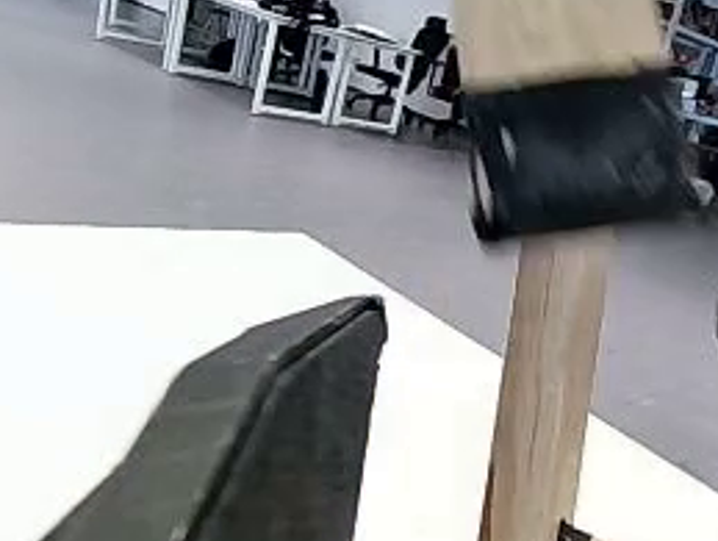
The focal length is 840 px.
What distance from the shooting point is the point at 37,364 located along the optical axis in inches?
22.53

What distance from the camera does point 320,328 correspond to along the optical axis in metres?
0.090

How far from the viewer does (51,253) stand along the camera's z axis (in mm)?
759

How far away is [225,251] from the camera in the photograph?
2.833 ft

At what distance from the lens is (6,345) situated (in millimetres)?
590

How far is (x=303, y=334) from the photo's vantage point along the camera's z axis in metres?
0.087

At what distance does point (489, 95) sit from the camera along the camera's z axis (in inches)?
4.18

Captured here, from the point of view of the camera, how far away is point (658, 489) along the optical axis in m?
0.547
